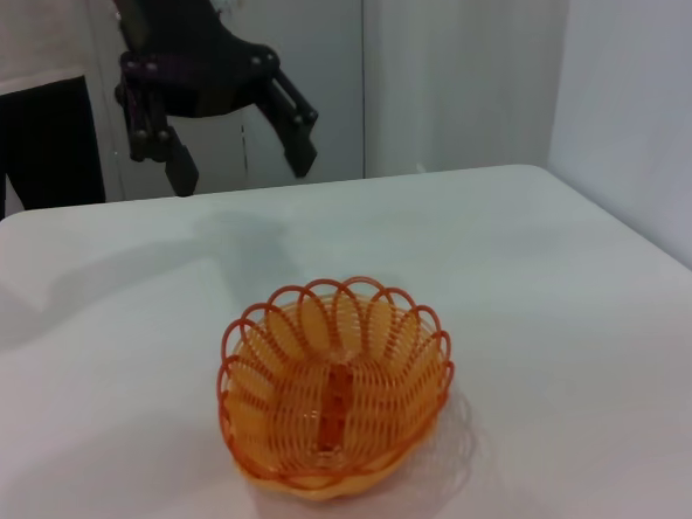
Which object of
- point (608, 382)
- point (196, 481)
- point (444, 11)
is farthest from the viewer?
point (444, 11)

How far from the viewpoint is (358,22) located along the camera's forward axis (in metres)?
1.544

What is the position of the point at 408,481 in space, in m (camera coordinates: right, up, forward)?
(0.036, -0.126, 0.404)

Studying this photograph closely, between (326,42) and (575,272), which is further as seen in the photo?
(326,42)

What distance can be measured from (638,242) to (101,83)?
4.219 ft

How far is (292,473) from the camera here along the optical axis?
357 mm

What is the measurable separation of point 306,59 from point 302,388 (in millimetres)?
1230

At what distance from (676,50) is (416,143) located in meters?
0.695

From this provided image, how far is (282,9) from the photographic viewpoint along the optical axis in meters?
1.508

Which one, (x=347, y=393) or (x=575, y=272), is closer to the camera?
(x=347, y=393)

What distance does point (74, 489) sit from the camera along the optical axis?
39.8cm

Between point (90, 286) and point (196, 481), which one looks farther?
point (90, 286)

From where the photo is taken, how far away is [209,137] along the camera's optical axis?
173.7cm

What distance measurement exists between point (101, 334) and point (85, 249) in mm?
149

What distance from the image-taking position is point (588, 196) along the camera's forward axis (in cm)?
78.0

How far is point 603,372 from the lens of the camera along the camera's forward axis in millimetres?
495

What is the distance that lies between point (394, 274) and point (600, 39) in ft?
1.099

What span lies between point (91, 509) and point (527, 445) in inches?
9.90

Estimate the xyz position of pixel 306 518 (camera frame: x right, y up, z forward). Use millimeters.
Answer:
(-21, -138, 380)

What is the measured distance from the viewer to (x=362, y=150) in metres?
1.693

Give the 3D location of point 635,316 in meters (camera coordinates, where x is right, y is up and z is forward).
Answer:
(0.228, -0.045, 0.561)

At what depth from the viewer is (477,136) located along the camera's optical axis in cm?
103.1

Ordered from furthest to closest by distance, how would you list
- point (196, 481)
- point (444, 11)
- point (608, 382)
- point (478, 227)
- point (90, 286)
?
point (444, 11) → point (478, 227) → point (90, 286) → point (608, 382) → point (196, 481)
